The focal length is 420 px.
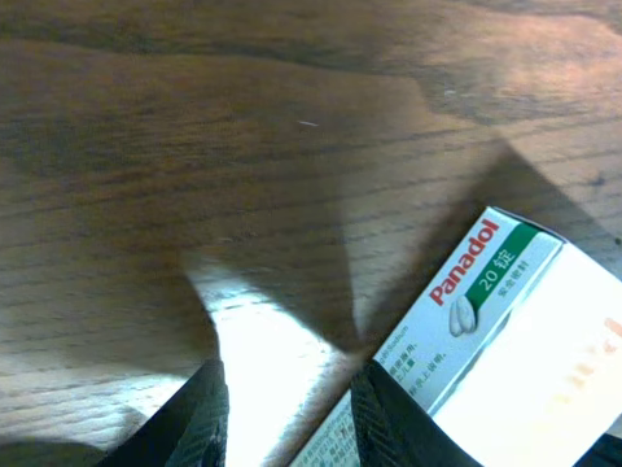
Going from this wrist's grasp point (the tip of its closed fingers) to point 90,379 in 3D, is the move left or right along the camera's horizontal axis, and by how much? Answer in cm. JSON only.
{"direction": "left", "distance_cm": 4.3}

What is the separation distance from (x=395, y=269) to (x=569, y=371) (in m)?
0.041

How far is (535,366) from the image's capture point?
8.7cm

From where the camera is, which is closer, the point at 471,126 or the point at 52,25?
the point at 52,25

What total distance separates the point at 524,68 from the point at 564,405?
0.072 m

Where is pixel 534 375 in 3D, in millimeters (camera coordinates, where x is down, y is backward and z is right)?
(29, -87, 45)

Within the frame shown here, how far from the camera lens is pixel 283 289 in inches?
3.74

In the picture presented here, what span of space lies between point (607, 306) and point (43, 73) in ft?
0.371

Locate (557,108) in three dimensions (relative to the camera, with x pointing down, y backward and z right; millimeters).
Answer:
(-28, -97, 55)

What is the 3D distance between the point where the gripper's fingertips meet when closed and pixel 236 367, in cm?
1.2

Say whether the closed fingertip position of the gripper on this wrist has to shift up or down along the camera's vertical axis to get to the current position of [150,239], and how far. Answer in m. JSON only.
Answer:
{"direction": "up", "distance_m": 0.033}

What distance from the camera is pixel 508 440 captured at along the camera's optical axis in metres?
0.092

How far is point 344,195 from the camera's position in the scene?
0.091 meters

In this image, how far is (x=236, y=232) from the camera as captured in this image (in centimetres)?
8.8

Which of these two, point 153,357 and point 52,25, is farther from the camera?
point 153,357

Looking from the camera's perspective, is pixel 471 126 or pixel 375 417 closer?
pixel 375 417

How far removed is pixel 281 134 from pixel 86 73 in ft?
0.119

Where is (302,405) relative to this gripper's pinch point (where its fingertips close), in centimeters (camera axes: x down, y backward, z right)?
(1.0, -1.3, 0.4)

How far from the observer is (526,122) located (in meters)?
0.096

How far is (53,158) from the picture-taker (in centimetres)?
7.4

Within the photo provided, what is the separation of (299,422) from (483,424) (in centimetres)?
4.5

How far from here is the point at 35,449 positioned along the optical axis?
0.093 metres

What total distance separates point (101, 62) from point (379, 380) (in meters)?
0.077

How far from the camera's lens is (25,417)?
3.52 inches

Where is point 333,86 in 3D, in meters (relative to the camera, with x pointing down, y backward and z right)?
(-0.029, -0.082, 0.004)
